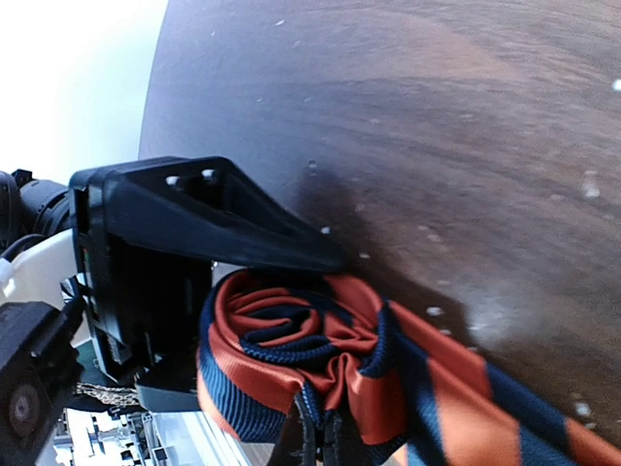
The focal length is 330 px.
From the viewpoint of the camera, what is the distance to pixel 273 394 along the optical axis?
0.282ft

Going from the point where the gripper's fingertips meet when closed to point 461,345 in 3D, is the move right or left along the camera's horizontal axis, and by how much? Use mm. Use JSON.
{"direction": "right", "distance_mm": 38}

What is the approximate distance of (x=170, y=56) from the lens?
37.3cm

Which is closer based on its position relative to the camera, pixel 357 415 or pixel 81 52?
pixel 357 415

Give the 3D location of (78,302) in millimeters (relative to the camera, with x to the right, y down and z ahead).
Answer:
(-95, 29, 107)

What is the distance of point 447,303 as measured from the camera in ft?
0.285

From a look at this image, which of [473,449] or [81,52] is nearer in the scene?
[473,449]

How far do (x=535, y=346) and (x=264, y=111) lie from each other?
0.159 meters

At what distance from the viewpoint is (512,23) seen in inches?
2.53

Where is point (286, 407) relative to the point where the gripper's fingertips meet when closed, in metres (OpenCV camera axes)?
(-0.010, -0.004, -0.006)

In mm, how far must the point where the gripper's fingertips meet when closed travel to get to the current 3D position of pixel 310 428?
23

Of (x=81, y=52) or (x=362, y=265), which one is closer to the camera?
(x=362, y=265)

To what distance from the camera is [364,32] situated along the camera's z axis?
10.7 cm

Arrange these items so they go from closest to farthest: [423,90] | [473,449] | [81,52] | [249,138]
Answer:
[473,449]
[423,90]
[249,138]
[81,52]

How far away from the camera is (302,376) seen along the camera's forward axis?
83mm

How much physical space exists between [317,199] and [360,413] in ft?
0.270

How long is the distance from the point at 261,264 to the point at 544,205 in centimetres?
8.0

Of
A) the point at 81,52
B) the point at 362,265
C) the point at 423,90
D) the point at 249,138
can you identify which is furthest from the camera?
the point at 81,52

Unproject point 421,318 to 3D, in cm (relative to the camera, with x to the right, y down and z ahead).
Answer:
(3.2, 2.7, 9.4)

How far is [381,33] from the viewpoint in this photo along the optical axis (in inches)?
3.97

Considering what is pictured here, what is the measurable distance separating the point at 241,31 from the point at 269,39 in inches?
1.89

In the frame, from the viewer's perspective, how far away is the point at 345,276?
0.344 feet

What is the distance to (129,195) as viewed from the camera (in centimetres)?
9.1

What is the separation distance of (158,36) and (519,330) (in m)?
0.661

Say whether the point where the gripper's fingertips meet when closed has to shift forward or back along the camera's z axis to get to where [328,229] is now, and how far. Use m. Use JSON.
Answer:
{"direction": "forward", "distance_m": 0.035}

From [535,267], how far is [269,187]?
12.6cm

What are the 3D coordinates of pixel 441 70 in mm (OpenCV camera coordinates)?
(37, -47, 84)
